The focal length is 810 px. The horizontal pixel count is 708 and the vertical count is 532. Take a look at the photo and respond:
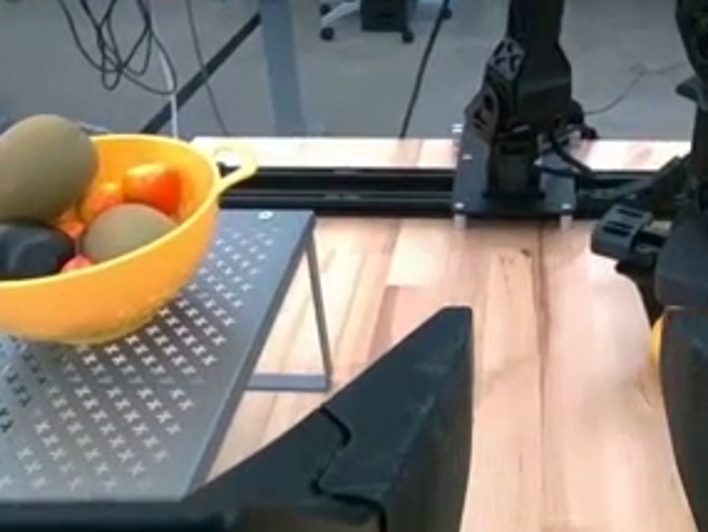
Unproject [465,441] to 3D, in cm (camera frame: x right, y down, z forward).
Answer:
(1.4, 2.1, 9.7)

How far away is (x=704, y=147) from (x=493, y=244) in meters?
0.30

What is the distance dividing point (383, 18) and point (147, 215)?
1.88 m

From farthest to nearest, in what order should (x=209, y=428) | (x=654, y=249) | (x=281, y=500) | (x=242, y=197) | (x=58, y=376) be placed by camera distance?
(x=242, y=197)
(x=654, y=249)
(x=58, y=376)
(x=209, y=428)
(x=281, y=500)

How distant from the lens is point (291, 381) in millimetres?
653

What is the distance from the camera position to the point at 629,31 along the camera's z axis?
3727 millimetres

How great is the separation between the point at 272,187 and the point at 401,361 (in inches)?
32.18

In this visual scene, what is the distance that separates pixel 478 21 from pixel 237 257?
145.01 inches

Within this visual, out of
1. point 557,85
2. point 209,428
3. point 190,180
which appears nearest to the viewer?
point 209,428

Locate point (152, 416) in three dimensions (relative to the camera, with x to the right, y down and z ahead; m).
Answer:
(-0.093, 0.071, 0.411)

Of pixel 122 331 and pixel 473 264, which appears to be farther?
pixel 473 264

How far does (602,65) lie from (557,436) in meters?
3.14

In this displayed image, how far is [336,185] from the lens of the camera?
2.903 ft

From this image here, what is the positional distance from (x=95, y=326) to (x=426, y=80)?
10.065ft

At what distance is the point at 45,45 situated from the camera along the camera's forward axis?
154.04 inches

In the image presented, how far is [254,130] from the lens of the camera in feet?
9.72

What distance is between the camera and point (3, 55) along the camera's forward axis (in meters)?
3.85

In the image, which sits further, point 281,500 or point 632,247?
point 632,247

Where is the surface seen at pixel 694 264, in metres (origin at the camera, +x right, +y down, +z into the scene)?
(0.224, 0.000, 0.502)

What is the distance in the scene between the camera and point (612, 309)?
0.68 metres

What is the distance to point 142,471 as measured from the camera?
38.2cm

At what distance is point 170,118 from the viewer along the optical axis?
10.276 ft

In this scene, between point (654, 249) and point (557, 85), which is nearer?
point (654, 249)
